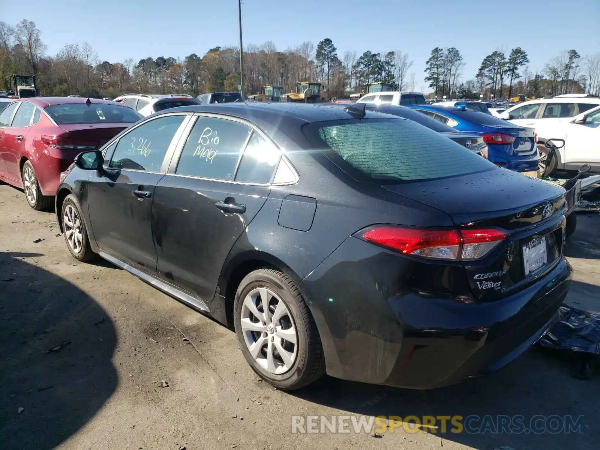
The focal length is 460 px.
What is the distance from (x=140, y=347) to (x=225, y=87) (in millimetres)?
69946

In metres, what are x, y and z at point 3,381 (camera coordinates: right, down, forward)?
(-1.85, 0.98, 2.88)

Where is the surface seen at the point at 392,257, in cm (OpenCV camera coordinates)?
(44, 15, 220)

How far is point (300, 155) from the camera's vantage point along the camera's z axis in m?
2.71

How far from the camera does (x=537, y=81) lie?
6675 cm

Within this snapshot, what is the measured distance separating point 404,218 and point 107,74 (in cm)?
8178

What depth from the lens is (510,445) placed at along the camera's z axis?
2387 mm

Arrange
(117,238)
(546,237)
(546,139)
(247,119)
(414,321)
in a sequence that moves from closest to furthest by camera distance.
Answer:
(414,321), (546,237), (247,119), (117,238), (546,139)

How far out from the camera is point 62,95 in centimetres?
5378

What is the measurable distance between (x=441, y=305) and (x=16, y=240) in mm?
5405

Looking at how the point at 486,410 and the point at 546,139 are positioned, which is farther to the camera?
the point at 546,139

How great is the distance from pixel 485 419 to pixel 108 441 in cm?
205

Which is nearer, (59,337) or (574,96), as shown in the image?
(59,337)

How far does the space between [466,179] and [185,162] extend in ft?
6.46

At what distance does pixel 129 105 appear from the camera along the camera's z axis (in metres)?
14.0

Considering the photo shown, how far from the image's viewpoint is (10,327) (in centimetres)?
357

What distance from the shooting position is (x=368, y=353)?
231 centimetres

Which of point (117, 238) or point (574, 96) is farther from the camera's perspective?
point (574, 96)

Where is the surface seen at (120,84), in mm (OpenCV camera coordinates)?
(-27944, -21825, 71688)

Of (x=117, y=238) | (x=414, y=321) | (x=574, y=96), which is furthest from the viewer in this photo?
(x=574, y=96)

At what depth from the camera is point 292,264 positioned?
98.8 inches

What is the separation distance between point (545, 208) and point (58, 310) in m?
3.70

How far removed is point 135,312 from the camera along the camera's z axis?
3.85 m
